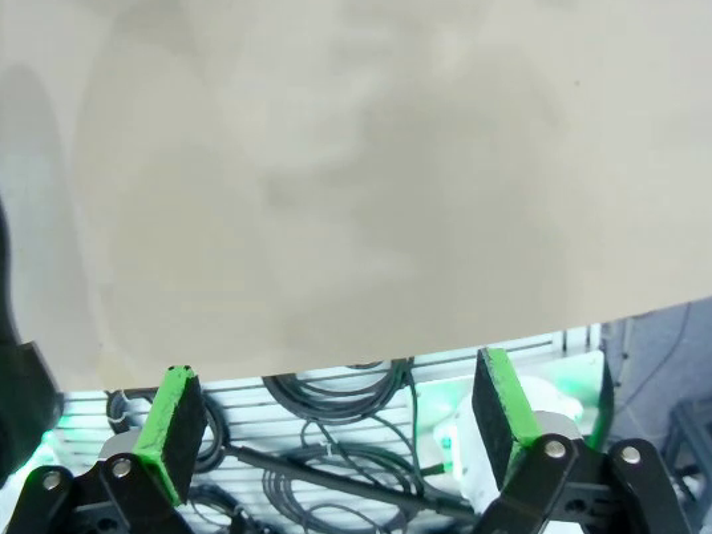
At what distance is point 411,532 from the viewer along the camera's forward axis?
687mm

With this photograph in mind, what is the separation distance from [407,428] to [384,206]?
372 mm

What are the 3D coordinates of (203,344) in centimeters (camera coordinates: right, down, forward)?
(-12.4, 6.4, 37.5)

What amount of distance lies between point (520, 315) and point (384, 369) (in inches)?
9.55

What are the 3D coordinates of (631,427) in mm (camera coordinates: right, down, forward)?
(1032, 594, 1519)

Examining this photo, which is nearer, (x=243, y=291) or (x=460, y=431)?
(x=243, y=291)

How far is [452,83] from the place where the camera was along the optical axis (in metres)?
0.275

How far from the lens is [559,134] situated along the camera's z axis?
0.930 ft

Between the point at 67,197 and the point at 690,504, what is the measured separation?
7.004 ft

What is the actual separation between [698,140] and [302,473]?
591mm

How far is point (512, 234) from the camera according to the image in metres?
0.316

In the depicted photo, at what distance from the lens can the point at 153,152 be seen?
0.306 m

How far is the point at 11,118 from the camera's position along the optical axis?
297 millimetres

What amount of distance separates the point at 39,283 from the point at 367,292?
0.290 metres

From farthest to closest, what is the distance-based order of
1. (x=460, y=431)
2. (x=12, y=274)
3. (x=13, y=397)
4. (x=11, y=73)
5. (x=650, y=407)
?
(x=650, y=407) → (x=460, y=431) → (x=12, y=274) → (x=11, y=73) → (x=13, y=397)

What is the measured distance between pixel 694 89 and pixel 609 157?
0.086 meters

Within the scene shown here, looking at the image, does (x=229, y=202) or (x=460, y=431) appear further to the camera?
(x=460, y=431)

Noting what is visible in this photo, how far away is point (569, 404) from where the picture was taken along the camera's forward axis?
0.534 metres

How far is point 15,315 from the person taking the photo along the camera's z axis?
383 mm

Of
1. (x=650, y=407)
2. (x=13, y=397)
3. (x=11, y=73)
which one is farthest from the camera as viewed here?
(x=650, y=407)

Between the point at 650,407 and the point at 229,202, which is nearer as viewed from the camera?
the point at 229,202

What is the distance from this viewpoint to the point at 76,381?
0.411 meters

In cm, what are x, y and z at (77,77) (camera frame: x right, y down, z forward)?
(-19.6, -13.5, 28.3)
